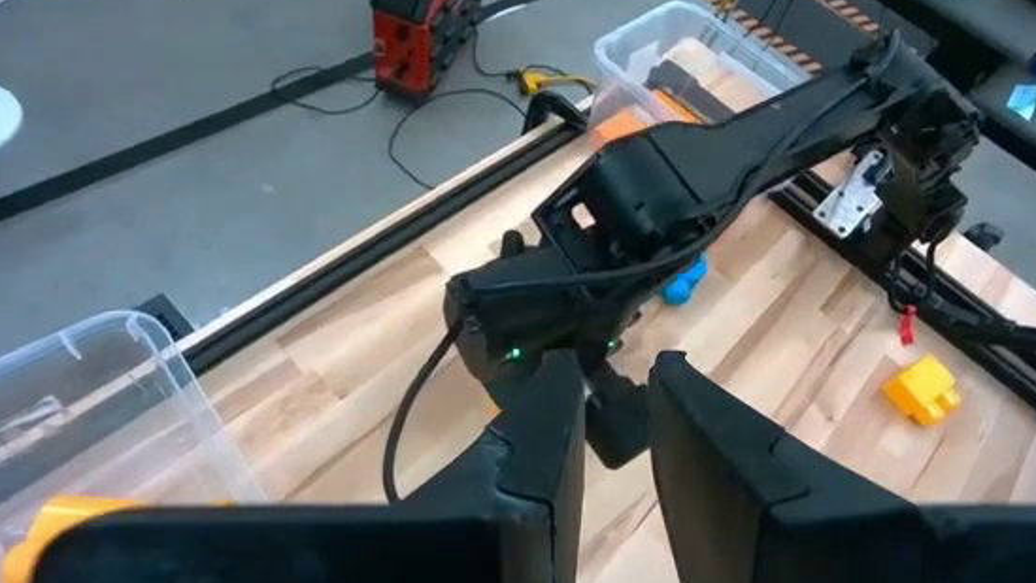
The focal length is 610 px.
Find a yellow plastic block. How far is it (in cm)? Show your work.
Position in the image: (923, 395)
Edges: (902, 410), (950, 373)
Apparent span = √((950 − 902)² + (410 − 373)²) = 61 px
True span ≈ 6.8 cm
Distance from the camera = focal length × true span ÷ apparent span = 610 × 6.8 ÷ 61 = 68.0 cm
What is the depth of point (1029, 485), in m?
0.642
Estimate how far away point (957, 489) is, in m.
0.622
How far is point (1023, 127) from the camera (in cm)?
89.3
